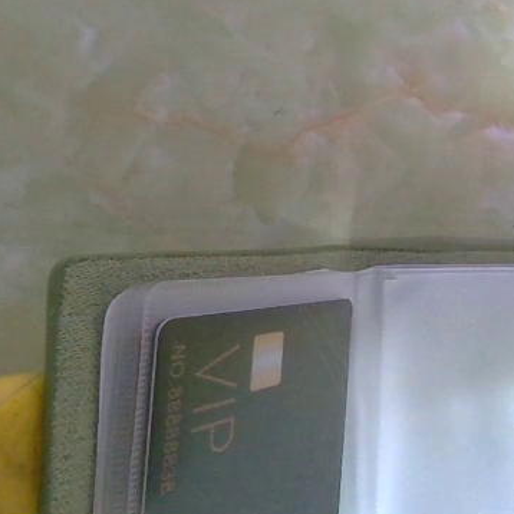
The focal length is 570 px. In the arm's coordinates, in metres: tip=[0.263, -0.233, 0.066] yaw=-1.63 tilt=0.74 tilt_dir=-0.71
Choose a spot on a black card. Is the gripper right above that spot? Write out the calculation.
Black card: pixel (253, 414)
Spot straight below the gripper: (280, 335)
Gap right in the picture ~ -0.006 m
Gap up in the picture ~ -0.015 m
Picture right, in the arm's axes = (cos(yaw), sin(yaw)) = (cos(-1.63), sin(-1.63)) = (-0.059, -0.998)
Picture up, in the arm's axes = (-sin(yaw), cos(yaw)) = (0.998, -0.059)
Move = gap right * picture right + gap up * picture up = -0.006 * (-0.059, -0.998) + (-0.015) * (0.998, -0.059) = (-0.015, 0.007) m
Target = tip + move = (0.263, -0.233) + (-0.015, 0.007) = (0.248, -0.226) m
Length of the move = sqrt((-0.015)**2 + 0.007**2) = 0.017 m
Lined up (within 0.02 m)? 0.017 < 0.02, so yes
